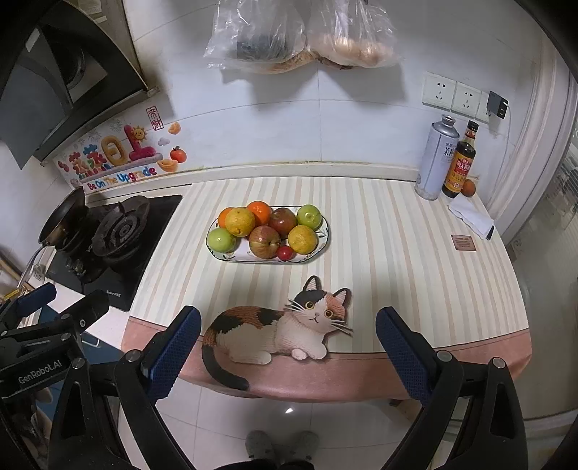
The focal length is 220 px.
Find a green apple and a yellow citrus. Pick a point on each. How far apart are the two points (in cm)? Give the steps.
Green apple: pixel (220, 239), depth: about 45.4 cm
Yellow citrus: pixel (239, 221), depth: about 43.1 cm
Difference across the image: about 5.7 cm
Depth difference = 45.4 - 43.1 = 2.3 cm
Total distance = sqrt(difference across the image^2 + depth difference^2) = sqrt(5.7^2 + 2.3^2) = 6.1 cm
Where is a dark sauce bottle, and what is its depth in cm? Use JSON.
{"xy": [461, 163], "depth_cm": 43.9}
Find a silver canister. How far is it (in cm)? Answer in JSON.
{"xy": [435, 159], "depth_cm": 43.9}
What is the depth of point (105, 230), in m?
0.57
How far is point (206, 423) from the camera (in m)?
0.83
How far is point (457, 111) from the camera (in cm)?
37.4
